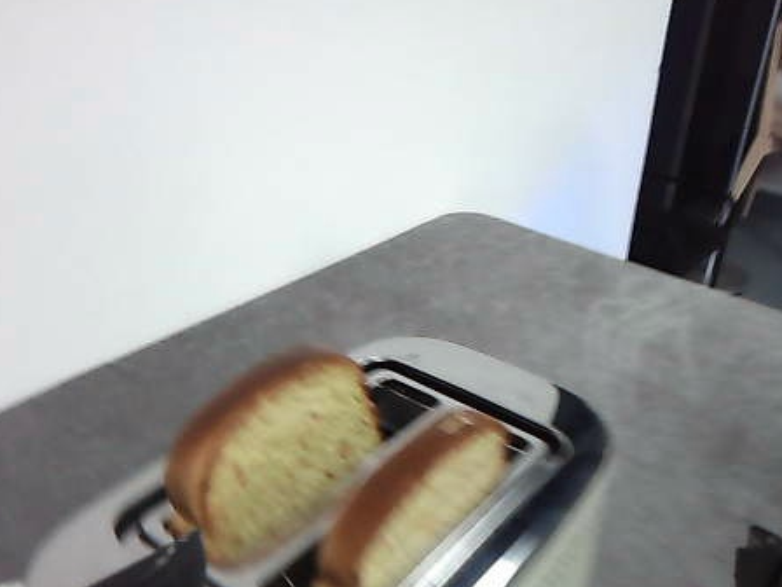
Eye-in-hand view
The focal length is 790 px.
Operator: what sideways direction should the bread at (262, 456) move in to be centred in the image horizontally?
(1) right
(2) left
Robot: (1)
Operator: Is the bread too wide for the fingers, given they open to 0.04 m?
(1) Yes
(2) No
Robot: (1)
